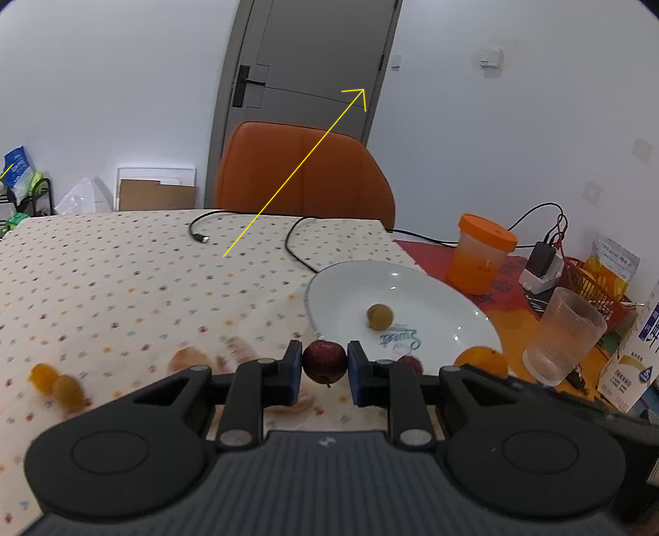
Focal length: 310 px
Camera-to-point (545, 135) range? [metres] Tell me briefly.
I'd say 0.679 meters.

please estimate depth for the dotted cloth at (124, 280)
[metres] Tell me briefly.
It's about 0.291 meters away.

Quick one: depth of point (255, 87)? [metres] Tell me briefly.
About 1.379 meters from the camera.

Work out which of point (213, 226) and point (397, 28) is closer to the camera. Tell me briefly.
Point (213, 226) is nearer the lens.

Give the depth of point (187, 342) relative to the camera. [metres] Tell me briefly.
Its depth is about 0.246 meters.

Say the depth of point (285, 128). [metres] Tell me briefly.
Estimated at 0.666 meters.

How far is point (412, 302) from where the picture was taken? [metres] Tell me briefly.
The depth is 0.364 meters.

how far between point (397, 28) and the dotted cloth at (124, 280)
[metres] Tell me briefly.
It's about 1.925 meters.

